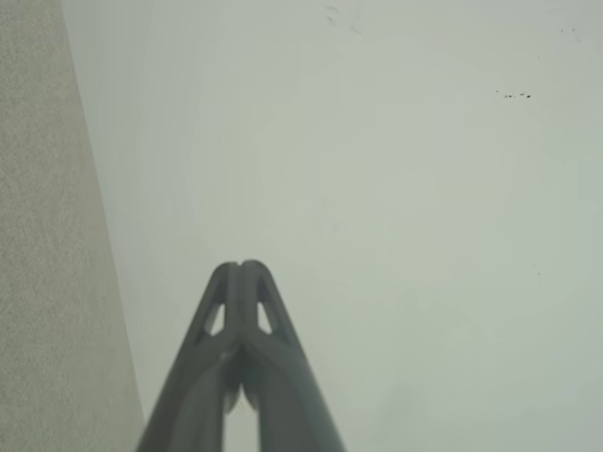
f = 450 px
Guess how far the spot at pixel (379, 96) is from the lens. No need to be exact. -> Its depth is about 57 cm.
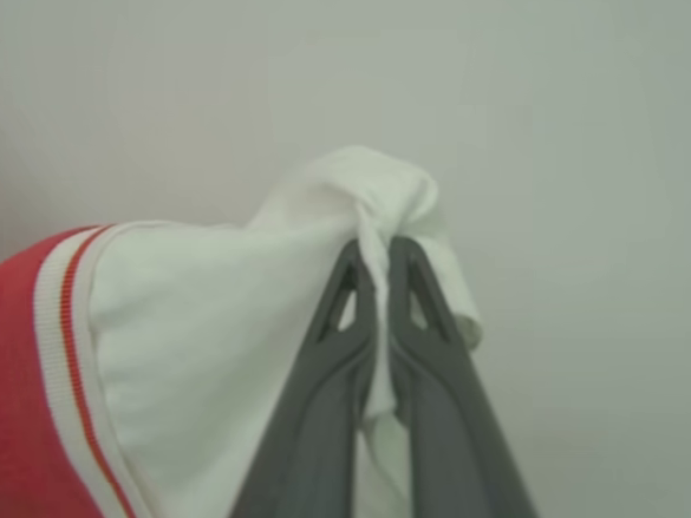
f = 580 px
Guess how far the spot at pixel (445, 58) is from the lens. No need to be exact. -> Its depth is about 18 cm.
